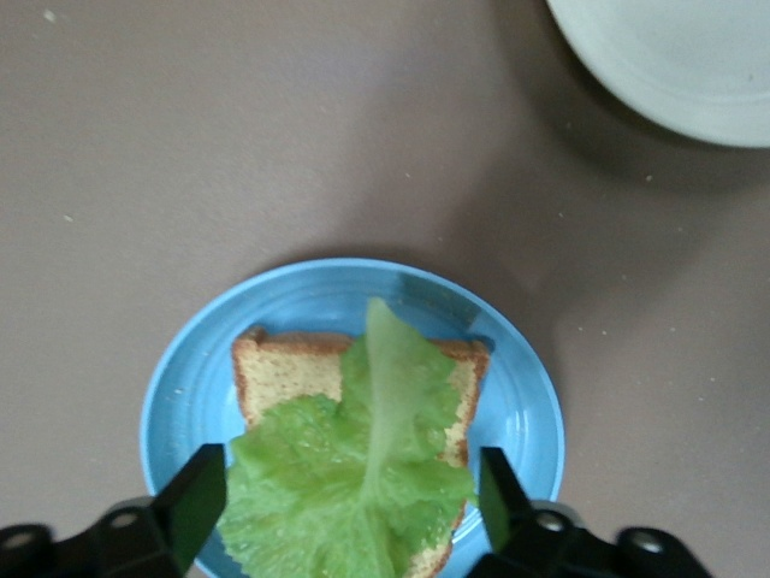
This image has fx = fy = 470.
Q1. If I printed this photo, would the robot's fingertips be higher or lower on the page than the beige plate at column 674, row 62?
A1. Lower

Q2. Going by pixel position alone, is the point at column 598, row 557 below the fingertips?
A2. Yes

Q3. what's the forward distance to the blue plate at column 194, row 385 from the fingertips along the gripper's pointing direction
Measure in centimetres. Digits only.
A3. 5.6

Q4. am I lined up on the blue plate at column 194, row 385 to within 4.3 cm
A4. No

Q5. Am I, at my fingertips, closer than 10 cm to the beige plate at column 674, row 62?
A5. No

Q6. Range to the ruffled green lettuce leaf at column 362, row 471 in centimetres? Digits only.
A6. 15.1

